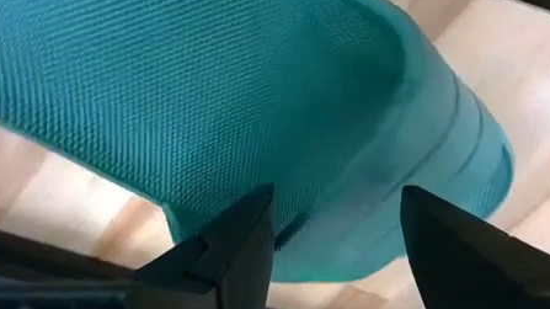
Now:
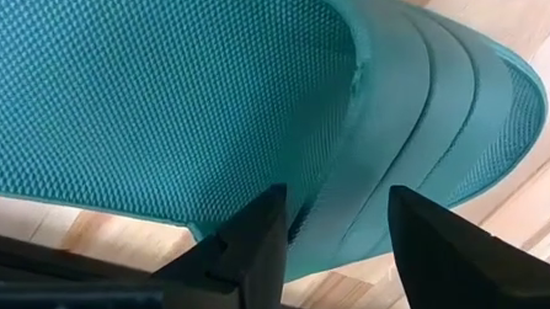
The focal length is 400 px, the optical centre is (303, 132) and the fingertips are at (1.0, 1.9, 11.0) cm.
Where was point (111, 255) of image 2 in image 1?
[138, 262]
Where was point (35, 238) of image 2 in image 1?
[69, 244]
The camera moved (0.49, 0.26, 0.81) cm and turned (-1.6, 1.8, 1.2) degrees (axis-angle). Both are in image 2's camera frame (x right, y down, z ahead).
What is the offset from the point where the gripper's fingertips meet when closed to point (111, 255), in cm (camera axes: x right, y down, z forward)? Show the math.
Match in image 1: (138, 262)
Lens distortion: small, but there's too little parallax to triangulate reliably
Depth by eye ≈ 19.6 cm
Right of the camera = (x − centre x) × depth / focal length = (111 − 303) × 19.6 / 400 = -9.4 cm
Down from the camera = (y − centre y) × depth / focal length = (255 − 132) × 19.6 / 400 = 6.0 cm
From the fingertips = (right, down, depth) − fingertips = (-9.4, 6.0, 19.6) − (1.0, 1.9, 11.0) = (-10.4, 4.1, 8.6) cm
Would the fingertips close on that exact spot? no
